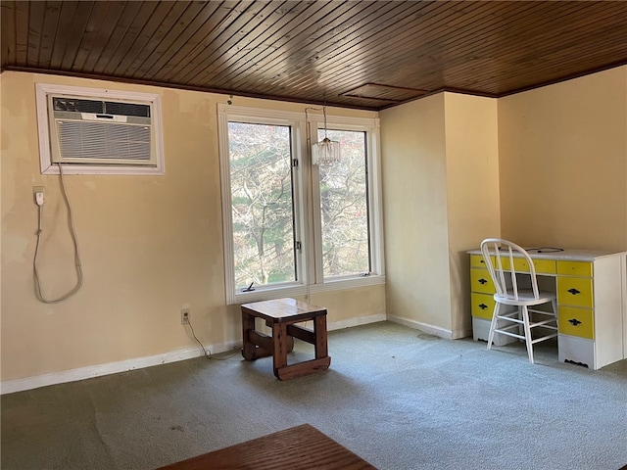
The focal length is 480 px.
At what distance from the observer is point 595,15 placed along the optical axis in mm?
2646

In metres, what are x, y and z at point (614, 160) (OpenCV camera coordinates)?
(2.29, -0.57, 3.62)

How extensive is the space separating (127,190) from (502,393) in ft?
9.73

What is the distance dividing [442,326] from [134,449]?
281 centimetres

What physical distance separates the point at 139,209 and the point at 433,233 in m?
2.52

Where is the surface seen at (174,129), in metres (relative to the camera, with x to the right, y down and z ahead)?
(-1.10, -0.84, 3.79)

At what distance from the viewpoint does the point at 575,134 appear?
12.7 ft

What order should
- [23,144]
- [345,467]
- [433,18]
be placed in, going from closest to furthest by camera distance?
1. [345,467]
2. [433,18]
3. [23,144]

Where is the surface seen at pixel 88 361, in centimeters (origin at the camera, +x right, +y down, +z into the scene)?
(-165, 93, 350)

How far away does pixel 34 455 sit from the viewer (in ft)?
7.80

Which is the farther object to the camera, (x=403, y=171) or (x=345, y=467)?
(x=403, y=171)

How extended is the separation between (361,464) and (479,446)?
1284 mm

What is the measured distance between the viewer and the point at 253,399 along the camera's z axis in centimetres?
298

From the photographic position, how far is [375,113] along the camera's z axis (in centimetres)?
486

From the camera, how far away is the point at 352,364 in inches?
141

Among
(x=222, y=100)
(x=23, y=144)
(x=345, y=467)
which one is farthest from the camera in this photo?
(x=222, y=100)

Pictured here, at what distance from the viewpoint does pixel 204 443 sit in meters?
2.45

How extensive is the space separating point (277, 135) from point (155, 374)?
2.28 metres

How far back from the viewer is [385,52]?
317 centimetres

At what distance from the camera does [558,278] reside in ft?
11.4

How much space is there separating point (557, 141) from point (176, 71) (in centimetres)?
311

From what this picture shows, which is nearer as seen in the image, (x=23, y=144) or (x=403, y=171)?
(x=23, y=144)

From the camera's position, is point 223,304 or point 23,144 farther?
point 223,304
